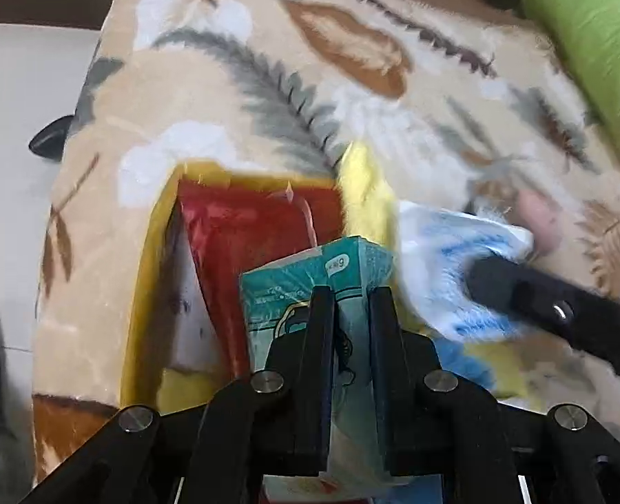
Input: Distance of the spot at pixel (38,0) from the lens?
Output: around 753 mm
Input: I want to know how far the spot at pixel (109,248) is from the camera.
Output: around 211 mm
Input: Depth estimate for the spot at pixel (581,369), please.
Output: around 281 mm
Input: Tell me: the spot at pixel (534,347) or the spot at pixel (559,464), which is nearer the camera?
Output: the spot at pixel (559,464)
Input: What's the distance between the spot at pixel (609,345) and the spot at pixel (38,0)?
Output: around 1189 mm
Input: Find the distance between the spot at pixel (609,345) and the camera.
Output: around 92 mm
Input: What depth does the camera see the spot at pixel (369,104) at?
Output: around 326 mm
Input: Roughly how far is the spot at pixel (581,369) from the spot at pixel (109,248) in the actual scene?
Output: around 342 mm
